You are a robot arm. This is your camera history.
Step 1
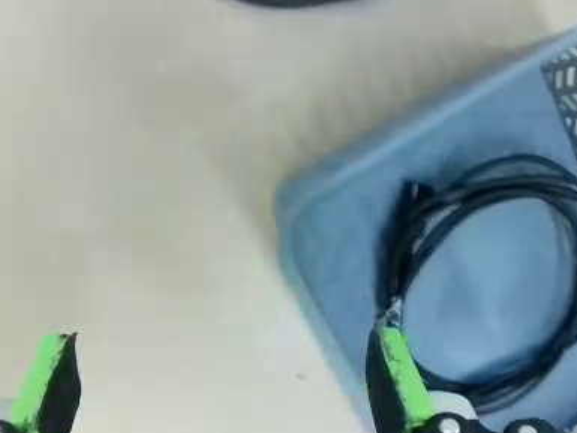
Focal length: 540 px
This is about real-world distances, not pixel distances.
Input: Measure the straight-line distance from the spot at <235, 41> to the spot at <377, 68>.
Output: 85mm
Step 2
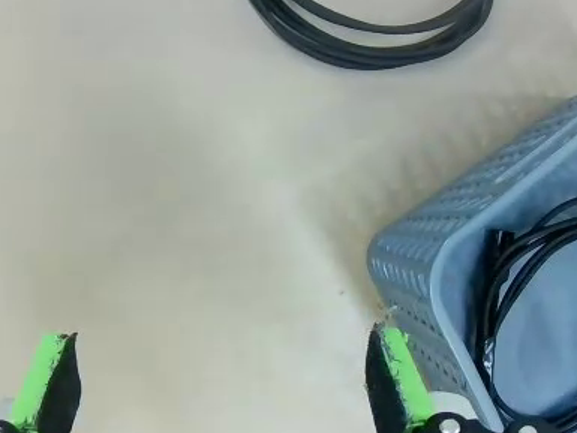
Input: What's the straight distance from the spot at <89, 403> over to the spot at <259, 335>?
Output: 114mm
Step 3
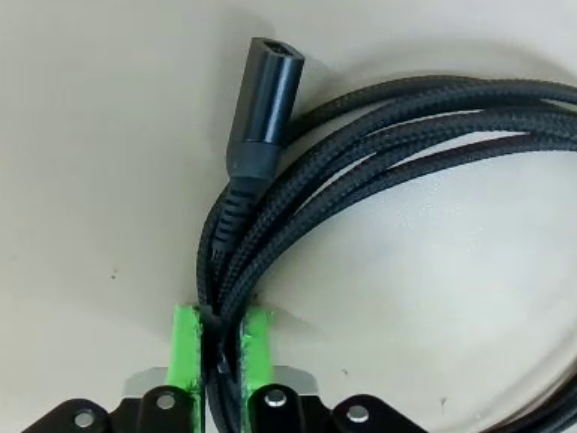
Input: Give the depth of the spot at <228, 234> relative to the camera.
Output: 141mm
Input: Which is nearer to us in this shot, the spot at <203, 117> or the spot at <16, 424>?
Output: The spot at <203, 117>
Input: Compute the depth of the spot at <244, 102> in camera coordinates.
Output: 124mm
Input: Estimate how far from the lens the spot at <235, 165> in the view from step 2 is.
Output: 309mm
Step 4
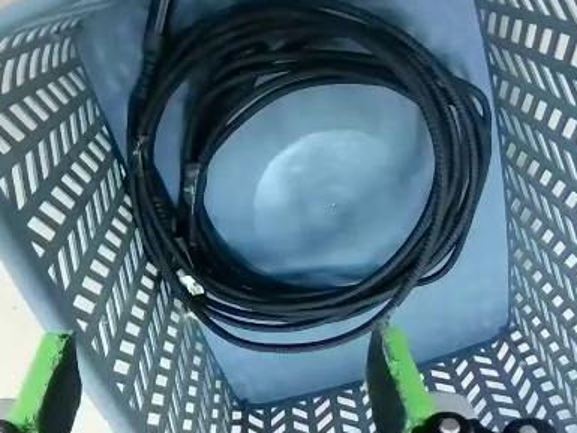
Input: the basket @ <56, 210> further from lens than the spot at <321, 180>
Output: No
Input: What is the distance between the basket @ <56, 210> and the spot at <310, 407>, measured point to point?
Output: 237mm
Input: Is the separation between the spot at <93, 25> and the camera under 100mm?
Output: No
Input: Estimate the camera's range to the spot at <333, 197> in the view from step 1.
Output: 315mm
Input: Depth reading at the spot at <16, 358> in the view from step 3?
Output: 164mm
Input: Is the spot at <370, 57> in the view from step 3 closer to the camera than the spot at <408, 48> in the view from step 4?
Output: Yes
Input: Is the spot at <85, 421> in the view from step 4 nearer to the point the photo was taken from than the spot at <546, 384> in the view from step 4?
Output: No
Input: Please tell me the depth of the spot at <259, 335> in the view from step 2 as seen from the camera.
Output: 315mm
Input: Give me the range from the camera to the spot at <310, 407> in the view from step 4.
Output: 357mm
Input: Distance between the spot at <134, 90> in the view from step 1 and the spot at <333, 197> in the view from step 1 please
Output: 131mm
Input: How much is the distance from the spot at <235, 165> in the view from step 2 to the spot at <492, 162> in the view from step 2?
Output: 152mm
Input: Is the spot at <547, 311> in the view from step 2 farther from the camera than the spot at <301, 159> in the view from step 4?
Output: Yes
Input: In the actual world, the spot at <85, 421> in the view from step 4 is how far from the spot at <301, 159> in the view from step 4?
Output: 261mm
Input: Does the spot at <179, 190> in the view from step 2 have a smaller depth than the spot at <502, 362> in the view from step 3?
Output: No
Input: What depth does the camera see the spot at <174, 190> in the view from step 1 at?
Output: 307mm
